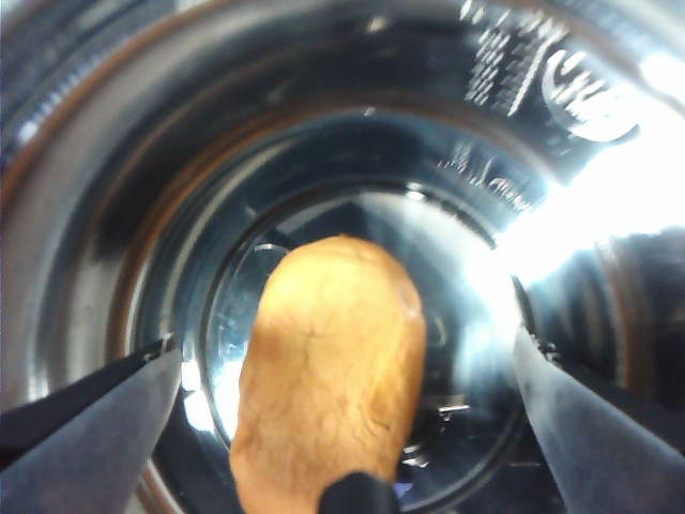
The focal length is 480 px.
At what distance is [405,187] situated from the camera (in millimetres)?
208

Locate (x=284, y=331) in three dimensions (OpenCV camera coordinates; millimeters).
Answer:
(-18, 21, 133)

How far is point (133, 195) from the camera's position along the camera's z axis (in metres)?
0.167

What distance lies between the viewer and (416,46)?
0.495 feet

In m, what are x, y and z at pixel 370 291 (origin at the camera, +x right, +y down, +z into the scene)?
(0.005, 0.010, 0.132)

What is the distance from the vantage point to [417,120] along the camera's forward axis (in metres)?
0.181

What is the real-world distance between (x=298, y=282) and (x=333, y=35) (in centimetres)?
7.8

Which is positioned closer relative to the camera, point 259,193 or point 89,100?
point 89,100

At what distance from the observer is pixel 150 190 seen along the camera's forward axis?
17.1cm

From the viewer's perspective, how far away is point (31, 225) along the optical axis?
139 mm

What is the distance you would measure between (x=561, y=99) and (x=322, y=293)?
0.092 m

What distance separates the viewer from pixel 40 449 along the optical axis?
7.7 cm

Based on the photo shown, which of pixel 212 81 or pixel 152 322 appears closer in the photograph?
pixel 212 81

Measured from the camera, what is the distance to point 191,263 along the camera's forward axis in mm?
194

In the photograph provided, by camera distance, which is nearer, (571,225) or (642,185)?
(642,185)

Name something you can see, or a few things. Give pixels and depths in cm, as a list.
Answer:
- orange-brown potato (333, 365): 12.8 cm

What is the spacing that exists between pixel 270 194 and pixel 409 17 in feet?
0.294

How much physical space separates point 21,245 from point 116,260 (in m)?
0.036
